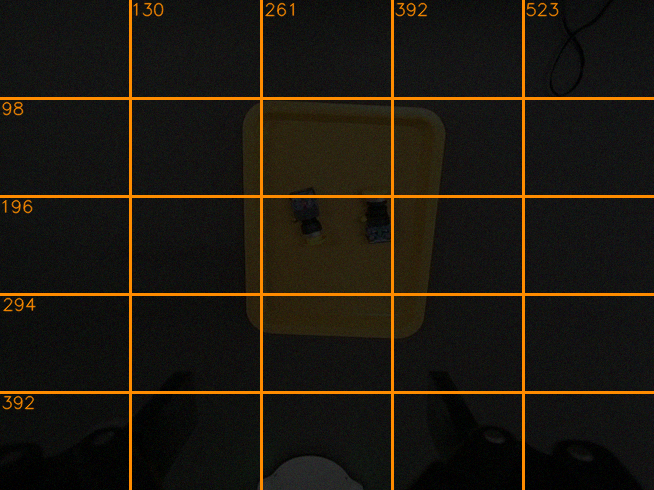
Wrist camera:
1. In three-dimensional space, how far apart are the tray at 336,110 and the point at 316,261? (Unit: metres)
0.217 m.
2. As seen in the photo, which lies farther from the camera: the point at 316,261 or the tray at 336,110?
The point at 316,261.
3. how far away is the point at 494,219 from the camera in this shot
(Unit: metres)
0.572 m.
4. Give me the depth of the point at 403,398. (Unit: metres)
0.660 m.
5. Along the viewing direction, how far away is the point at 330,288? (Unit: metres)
0.606 m.
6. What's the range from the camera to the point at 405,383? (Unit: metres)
0.652 m.
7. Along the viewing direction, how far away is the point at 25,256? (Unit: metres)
0.600 m.
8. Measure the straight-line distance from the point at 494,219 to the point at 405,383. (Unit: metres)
0.299 m.
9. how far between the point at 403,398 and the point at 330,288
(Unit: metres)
0.233 m.
